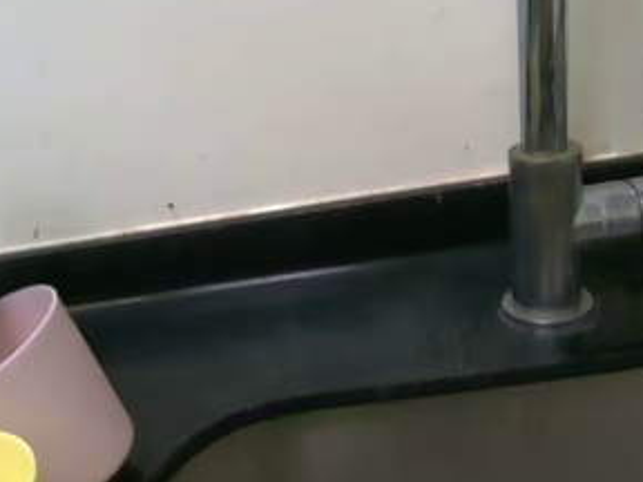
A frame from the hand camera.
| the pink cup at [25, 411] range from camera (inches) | 11.8 |
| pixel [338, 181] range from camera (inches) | 20.3 |
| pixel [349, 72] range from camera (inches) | 19.2 |
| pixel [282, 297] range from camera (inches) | 19.8 |
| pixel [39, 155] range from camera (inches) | 19.8 |
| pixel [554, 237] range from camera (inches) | 16.1 |
